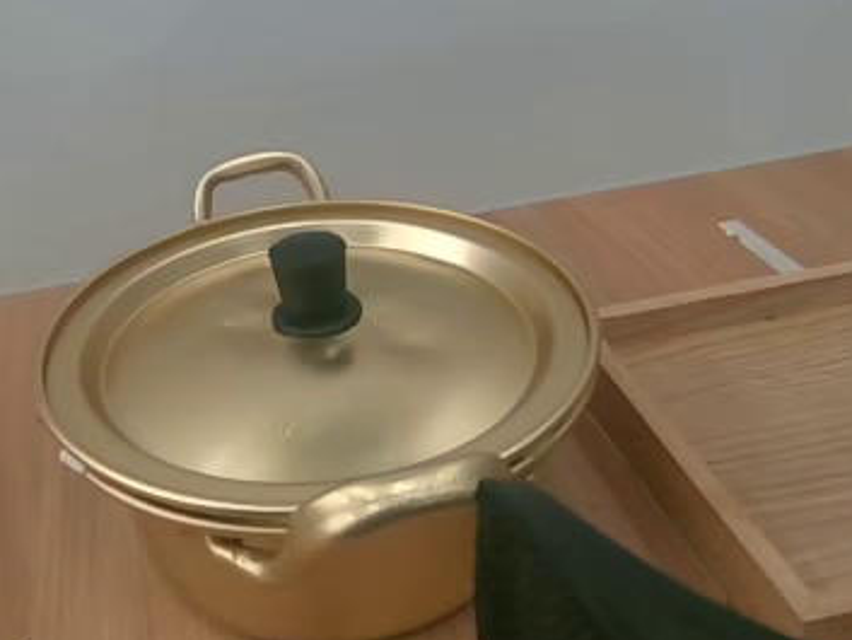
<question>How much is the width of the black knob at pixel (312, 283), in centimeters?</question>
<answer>It measures about 2cm.</answer>
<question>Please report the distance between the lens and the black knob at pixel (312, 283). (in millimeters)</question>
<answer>It's about 277mm away.</answer>
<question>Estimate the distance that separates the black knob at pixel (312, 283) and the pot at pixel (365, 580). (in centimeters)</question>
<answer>About 9cm apart.</answer>
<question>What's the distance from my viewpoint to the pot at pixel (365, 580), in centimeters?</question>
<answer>About 25cm from the camera.</answer>
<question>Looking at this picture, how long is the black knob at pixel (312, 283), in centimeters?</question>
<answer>I'd put the black knob at pixel (312, 283) at 3cm.</answer>
